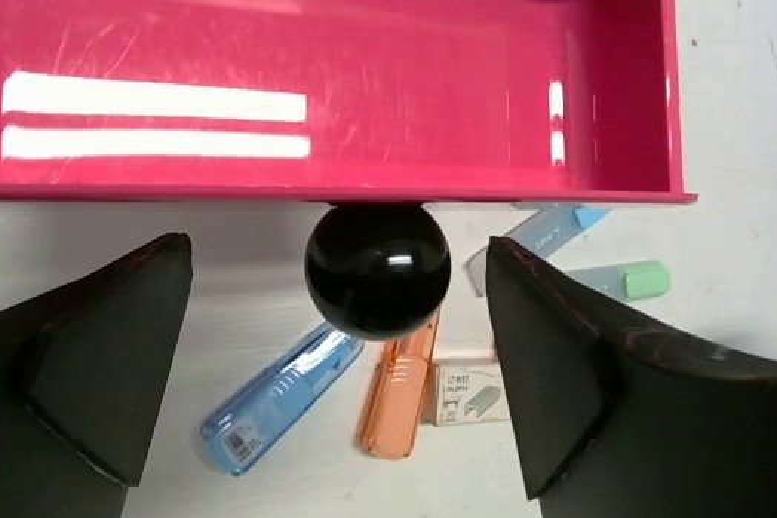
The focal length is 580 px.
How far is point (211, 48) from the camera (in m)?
0.140
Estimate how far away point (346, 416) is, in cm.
27.9
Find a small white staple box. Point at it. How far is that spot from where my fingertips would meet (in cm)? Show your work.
Where the fingertips would meet: at (335, 249), depth ~ 14.9 cm
Small white staple box: at (464, 386), depth ~ 29.5 cm
Ahead = object depth - fingertip depth = 29.5 - 14.9 = 14.6 cm
Right of the fingertips ~ 6.0 cm
Down from the fingertips ~ 8.6 cm
Straight-line distance = sqrt(ahead**2 + right**2 + down**2) = sqrt(14.6**2 + 6.0**2 + 8.6**2) = 18.0 cm
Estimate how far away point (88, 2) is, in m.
0.130
